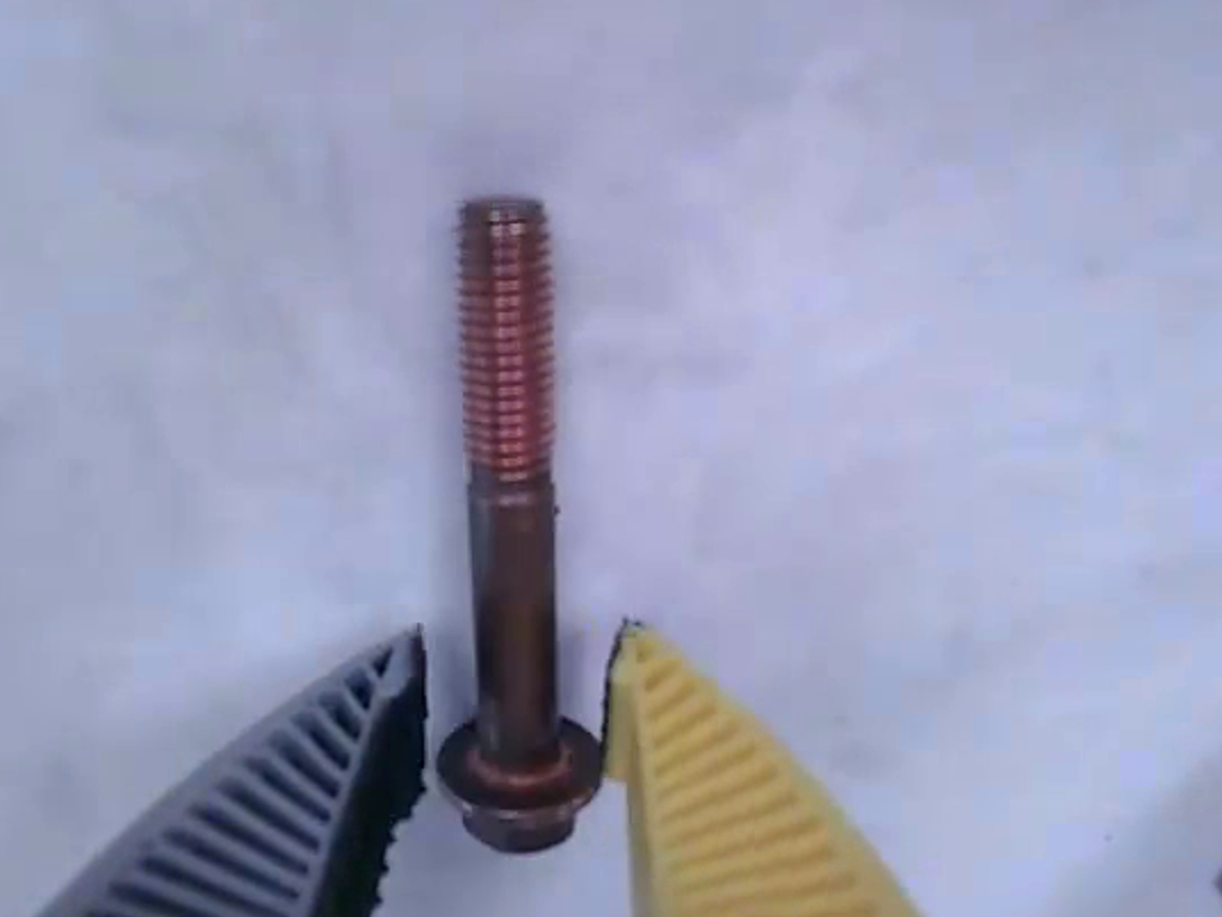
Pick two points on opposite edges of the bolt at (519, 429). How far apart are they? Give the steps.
Real span ≈ 7.6 cm
Opposite edges: (519, 199), (519, 854)
Span in pixels = 854 - 199 = 655 px
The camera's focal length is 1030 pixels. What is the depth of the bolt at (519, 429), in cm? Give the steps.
Distance from the camera = focal length × real span / span in pixels = 1030 × 7.6 / 655 = 12.0 cm
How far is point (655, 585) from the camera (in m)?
0.132
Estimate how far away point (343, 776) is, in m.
0.101
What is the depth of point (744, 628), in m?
0.137
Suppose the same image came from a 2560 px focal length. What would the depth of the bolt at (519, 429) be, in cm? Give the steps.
Distance from the camera = focal length × real span / span in pixels = 2560 × 7.6 / 655 = 29.7 cm
